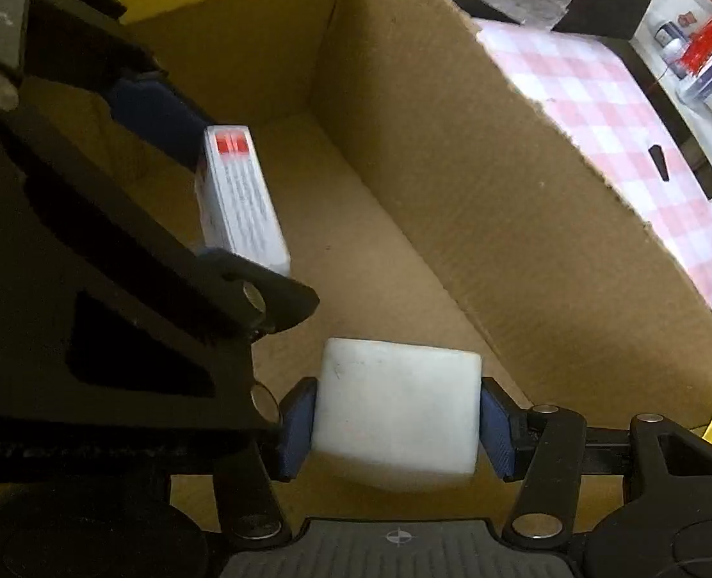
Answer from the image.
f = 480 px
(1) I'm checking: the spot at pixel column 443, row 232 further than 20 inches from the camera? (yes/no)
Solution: No
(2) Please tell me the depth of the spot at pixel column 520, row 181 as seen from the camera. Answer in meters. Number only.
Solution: 0.159
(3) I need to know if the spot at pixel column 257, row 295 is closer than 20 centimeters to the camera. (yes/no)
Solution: Yes
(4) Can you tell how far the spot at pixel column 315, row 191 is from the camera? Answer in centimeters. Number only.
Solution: 23.5
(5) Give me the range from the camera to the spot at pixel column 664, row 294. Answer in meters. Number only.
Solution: 0.130
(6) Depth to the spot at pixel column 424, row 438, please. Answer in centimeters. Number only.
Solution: 12.2
